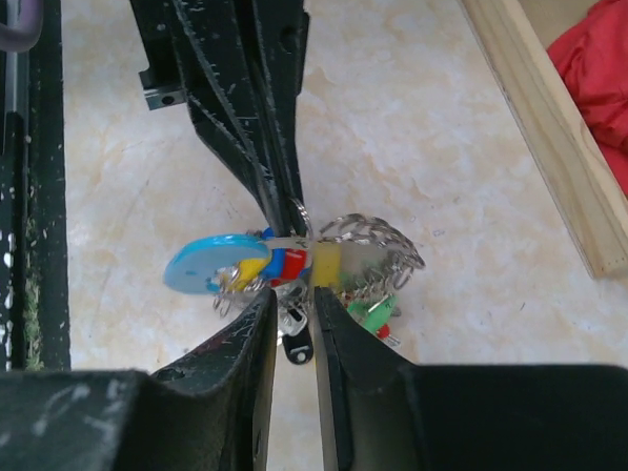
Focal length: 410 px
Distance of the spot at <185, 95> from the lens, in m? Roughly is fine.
Approx. 0.19 m.
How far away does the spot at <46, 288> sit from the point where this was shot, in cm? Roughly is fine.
Approx. 33 cm.
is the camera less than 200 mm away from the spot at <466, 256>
No.
